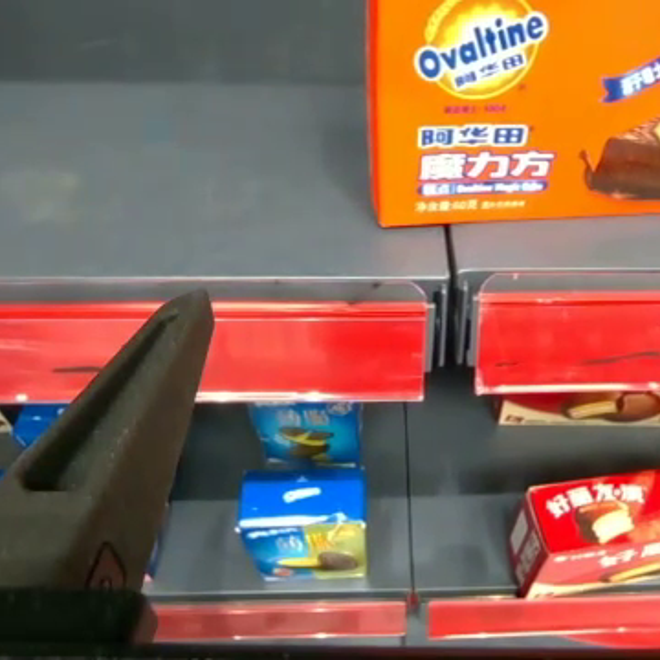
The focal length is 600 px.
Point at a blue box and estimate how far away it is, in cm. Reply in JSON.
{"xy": [303, 505], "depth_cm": 45.2}
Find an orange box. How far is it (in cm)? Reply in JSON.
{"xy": [563, 109], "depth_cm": 20.5}
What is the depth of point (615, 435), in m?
0.621
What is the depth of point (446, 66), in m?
0.190
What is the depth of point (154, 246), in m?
0.233
